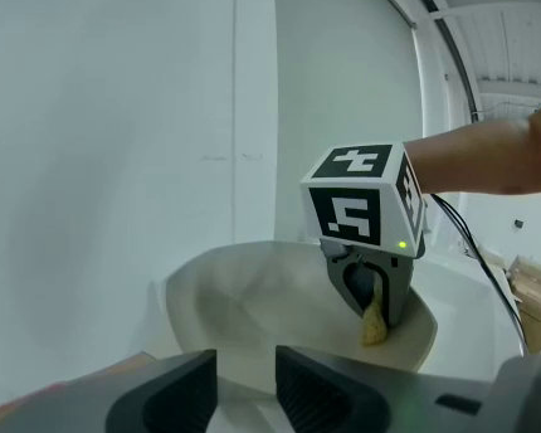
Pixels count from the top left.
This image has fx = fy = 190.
What depth would a depth sensor at the camera report for pixel (127, 230)?
(A) 17 cm
(B) 25 cm
Answer:
B
distance from camera to pixel (365, 252)?
(A) 18 cm
(B) 35 cm
Answer:
A
From where this photo was taken, how far away is pixel (272, 320)?
(A) 27 cm
(B) 7 cm
(C) 14 cm
Answer:
A
